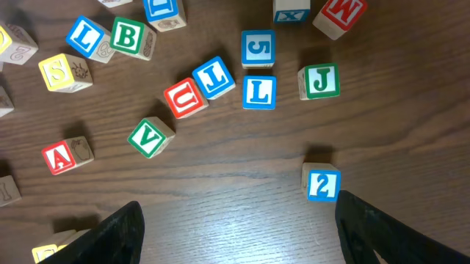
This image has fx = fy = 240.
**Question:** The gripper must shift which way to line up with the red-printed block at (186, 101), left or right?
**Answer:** Left

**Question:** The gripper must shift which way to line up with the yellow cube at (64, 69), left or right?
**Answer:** Left

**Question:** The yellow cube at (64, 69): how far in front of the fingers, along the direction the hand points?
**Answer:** About 16.2 cm

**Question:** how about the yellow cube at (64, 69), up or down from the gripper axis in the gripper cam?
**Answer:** Up

